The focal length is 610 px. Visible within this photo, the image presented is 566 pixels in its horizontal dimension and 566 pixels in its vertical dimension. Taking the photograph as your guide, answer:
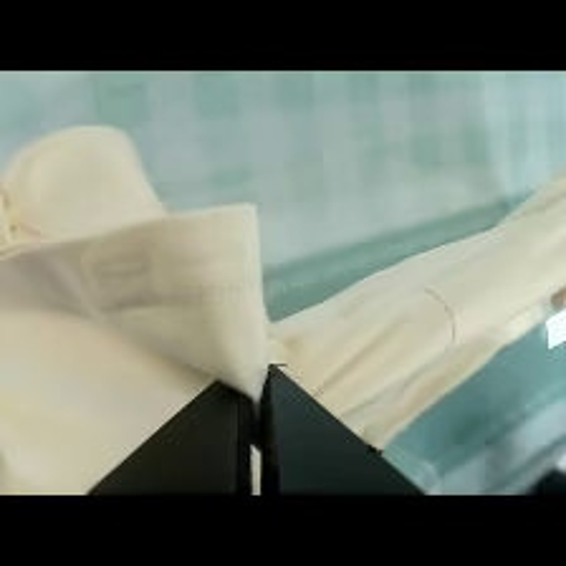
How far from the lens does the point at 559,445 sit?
0.72 metres
